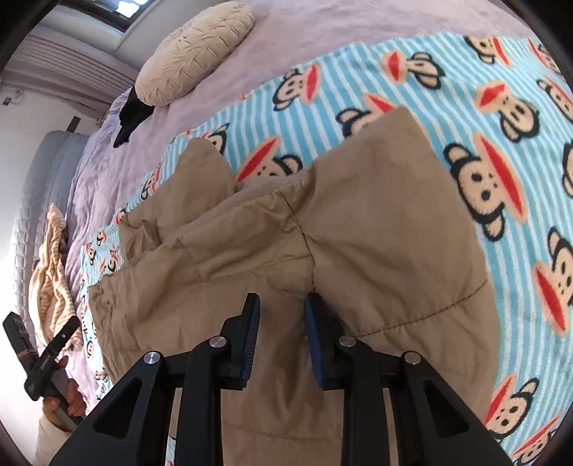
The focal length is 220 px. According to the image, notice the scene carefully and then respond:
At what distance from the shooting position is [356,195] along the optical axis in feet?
0.399

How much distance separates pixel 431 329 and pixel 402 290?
1.23 inches

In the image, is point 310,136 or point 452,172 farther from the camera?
point 310,136

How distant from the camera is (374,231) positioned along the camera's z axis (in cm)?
11.3

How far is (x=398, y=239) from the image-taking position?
0.105 metres

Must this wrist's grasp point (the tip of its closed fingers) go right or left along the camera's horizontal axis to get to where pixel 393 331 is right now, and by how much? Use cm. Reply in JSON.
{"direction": "right", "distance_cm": 6.5}

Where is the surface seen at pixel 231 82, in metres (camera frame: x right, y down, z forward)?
(-0.085, -0.279, 0.298)

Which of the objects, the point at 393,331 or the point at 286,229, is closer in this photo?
the point at 393,331

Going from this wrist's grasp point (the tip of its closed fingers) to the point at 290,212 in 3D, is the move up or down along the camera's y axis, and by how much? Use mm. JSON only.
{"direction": "up", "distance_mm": 58}

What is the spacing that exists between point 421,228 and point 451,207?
0.077 ft

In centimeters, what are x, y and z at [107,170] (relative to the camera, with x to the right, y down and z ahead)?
(-69.1, -29.9, 64.2)

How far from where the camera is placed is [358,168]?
4.76 inches

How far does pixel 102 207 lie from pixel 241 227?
77.7cm

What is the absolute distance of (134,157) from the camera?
0.473 meters

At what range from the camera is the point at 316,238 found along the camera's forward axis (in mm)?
139

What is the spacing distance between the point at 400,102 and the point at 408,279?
0.173m

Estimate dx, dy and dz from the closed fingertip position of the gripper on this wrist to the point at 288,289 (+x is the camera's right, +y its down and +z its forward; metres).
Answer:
(0.004, -0.006, 0.017)

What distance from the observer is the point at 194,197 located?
19.1cm

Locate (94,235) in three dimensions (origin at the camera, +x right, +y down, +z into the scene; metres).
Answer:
(-0.560, -0.029, 0.488)

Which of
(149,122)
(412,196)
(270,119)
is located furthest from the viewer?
(149,122)

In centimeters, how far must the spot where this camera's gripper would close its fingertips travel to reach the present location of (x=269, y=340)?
3.6

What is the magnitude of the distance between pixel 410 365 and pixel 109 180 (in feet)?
2.992

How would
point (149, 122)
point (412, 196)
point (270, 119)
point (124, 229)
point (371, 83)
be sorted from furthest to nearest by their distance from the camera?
1. point (149, 122)
2. point (124, 229)
3. point (270, 119)
4. point (371, 83)
5. point (412, 196)

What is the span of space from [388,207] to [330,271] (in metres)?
0.052

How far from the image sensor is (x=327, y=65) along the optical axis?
204 millimetres

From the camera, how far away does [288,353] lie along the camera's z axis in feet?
0.458

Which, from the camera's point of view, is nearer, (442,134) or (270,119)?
(442,134)
